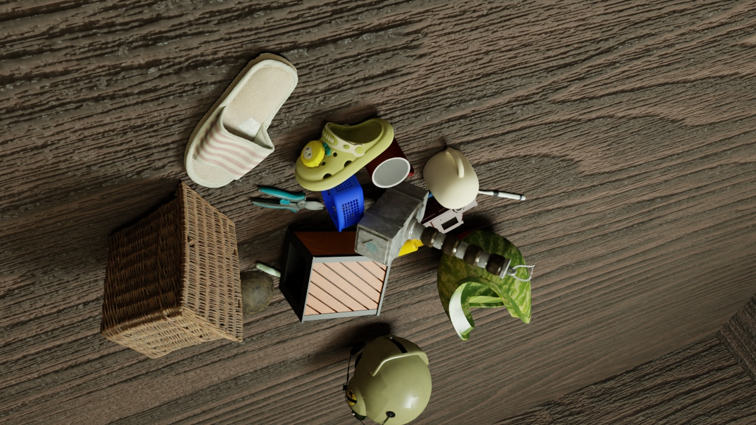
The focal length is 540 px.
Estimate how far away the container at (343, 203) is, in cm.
101.7
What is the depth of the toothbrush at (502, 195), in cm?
126.2
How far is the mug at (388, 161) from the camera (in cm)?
99.5
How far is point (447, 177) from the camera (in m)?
1.041
